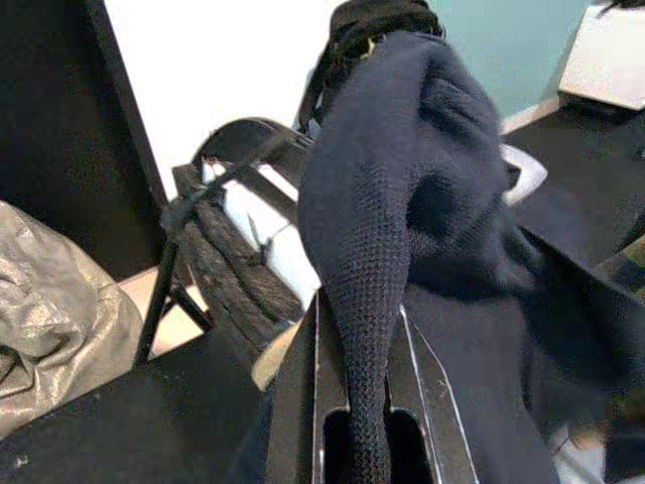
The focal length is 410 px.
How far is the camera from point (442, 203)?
11.0cm

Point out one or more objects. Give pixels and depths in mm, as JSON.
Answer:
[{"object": "dark navy knit garment", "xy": [403, 202], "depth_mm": 82}]

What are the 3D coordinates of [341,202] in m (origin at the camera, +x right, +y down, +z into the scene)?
(0.003, -0.008, 0.086)

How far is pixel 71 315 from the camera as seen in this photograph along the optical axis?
690 millimetres

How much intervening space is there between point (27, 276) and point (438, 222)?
797mm

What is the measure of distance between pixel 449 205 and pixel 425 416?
0.063 metres

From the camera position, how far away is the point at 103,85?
846 millimetres

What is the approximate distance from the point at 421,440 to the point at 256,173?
30.1 cm

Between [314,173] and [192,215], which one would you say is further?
[192,215]

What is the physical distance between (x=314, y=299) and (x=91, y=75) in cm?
94.0

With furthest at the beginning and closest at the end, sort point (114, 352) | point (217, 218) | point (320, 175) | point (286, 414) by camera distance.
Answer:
point (114, 352) > point (217, 218) > point (320, 175) > point (286, 414)

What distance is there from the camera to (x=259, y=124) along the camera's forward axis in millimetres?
369

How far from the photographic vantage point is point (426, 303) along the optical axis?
0.438ft

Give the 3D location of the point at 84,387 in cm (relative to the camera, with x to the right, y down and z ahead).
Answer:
(-39.1, 24.0, 66.2)

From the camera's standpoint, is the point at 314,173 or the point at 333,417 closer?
the point at 333,417

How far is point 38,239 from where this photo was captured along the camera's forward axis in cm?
73.7

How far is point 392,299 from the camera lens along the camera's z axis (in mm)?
74

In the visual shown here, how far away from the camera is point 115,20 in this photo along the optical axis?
31.46 inches
